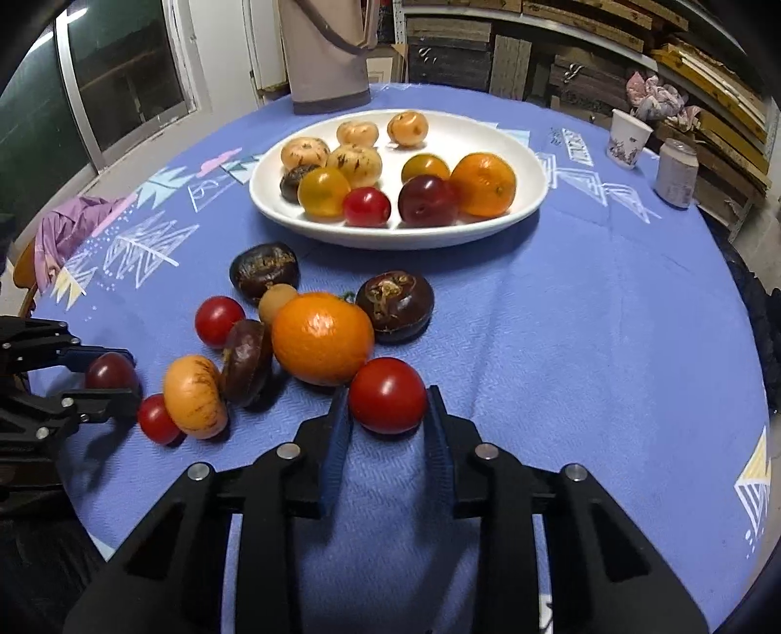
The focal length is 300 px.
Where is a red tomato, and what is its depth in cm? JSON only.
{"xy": [388, 395], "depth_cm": 10.6}
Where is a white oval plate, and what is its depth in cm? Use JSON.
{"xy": [530, 161], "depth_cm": 22.1}
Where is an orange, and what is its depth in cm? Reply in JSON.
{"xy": [322, 337], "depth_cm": 11.5}
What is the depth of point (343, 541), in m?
0.10
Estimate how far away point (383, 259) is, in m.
0.19
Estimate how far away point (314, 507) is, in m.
0.06
